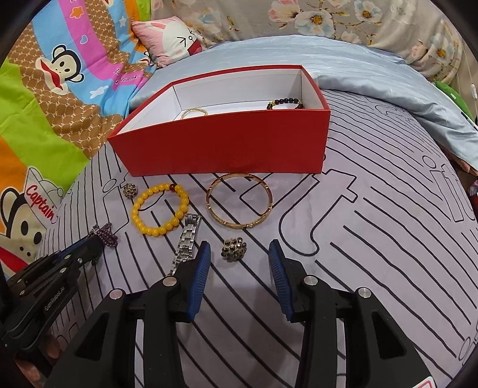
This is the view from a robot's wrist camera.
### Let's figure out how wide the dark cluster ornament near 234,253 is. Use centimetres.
Approximately 1.8 centimetres

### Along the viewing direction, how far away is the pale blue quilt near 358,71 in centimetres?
Approximately 29.9 centimetres

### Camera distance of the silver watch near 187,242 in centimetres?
Approximately 13.9 centimetres

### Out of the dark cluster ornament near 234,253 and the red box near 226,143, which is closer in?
The dark cluster ornament

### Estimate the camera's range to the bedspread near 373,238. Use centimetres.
Approximately 11.6 centimetres

